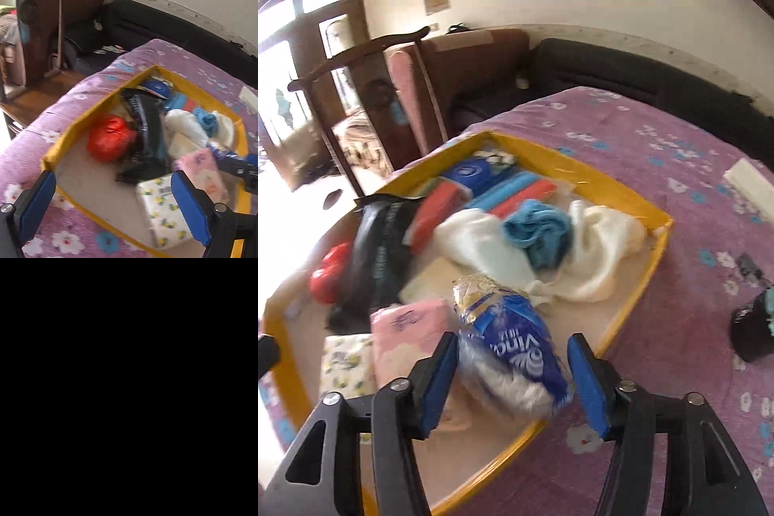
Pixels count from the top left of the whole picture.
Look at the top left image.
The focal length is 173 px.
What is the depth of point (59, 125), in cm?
21.4
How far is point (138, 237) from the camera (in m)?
0.142
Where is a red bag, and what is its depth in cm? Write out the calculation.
Pixel: (110, 137)
Edge pixels: (92, 156), (125, 121)
Size in pixels = sqrt((125 - 92)^2 + (156 - 121)^2) = 48 px
Physical size ≈ 5.6 cm
Distance = focal length * physical size / size in pixels = 173 * 5.6 / 48 = 20.2 cm
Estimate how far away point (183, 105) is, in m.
0.305
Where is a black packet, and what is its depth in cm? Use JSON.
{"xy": [145, 130], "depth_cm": 20.0}
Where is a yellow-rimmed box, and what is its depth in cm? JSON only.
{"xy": [86, 116], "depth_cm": 18.9}
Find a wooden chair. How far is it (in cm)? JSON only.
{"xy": [25, 29], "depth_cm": 54.3}
